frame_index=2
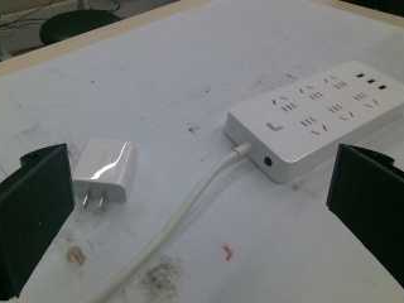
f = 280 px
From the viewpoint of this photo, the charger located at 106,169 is 21.8 cm away.
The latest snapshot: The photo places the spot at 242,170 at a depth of 26.6 cm.
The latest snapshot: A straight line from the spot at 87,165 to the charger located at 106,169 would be 1.8 cm long.
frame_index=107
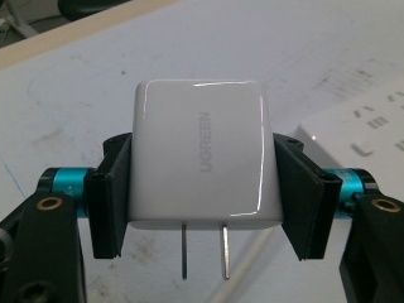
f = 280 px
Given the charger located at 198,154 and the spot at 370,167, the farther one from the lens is the spot at 370,167.
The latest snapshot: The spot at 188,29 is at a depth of 36.0 cm.
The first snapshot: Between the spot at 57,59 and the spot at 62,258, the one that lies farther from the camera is the spot at 57,59.
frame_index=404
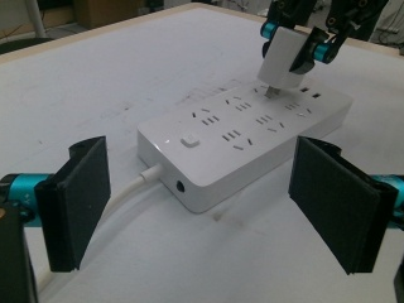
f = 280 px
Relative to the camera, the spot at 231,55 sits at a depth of 44.0 cm.
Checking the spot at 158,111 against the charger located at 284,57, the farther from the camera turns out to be the spot at 158,111.
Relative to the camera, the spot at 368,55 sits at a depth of 49.3 cm.
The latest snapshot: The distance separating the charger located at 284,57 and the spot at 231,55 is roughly 19.9 cm.
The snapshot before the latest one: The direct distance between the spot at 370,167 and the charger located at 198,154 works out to 16.3 cm.
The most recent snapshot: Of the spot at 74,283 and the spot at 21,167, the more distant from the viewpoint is the spot at 21,167.
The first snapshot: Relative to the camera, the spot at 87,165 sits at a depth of 22.1 cm.
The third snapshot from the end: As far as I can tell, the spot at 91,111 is 30.7 cm from the camera.
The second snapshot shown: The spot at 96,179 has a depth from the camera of 7.2 cm.
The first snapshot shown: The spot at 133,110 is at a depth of 31.4 cm.
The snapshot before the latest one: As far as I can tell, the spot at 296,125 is 26.6 cm from the camera.
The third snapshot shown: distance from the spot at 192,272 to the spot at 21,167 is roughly 16.4 cm
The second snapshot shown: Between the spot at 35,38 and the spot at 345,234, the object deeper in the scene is the spot at 35,38.
